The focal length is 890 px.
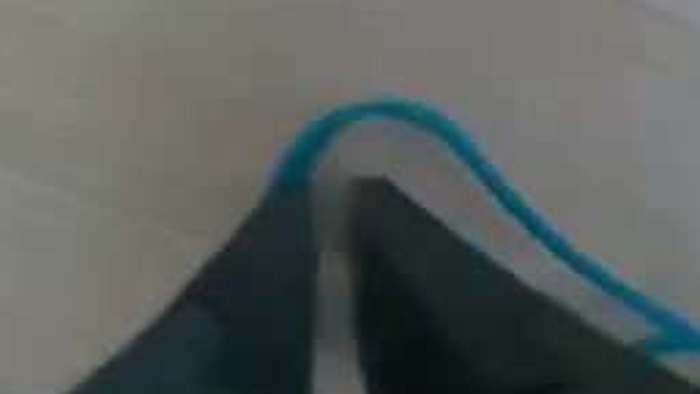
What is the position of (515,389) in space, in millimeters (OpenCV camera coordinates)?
(11, 13, 66)

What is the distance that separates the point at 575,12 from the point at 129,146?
0.05m

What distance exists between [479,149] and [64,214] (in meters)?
0.05

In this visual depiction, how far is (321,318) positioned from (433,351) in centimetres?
2.7

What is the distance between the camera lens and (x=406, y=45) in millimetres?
102

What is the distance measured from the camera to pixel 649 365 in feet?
0.23

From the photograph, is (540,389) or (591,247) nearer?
(540,389)

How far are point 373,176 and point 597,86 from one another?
28mm

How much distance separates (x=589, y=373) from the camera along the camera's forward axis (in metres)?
0.07

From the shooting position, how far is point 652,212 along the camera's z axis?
0.11 m

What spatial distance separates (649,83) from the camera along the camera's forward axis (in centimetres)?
10.7

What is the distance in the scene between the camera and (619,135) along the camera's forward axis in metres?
0.11

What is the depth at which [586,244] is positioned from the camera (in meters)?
0.11

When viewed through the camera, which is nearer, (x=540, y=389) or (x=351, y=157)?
(x=540, y=389)

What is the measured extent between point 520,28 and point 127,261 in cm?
5.2

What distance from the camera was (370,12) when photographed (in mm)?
101

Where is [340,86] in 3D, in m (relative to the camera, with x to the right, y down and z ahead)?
(-0.001, -0.013, 0.101)

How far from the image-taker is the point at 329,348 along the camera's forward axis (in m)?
0.11

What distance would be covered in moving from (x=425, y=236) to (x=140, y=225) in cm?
3.2

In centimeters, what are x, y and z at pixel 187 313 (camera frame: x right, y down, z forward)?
(-1.3, 0.9, 7.1)
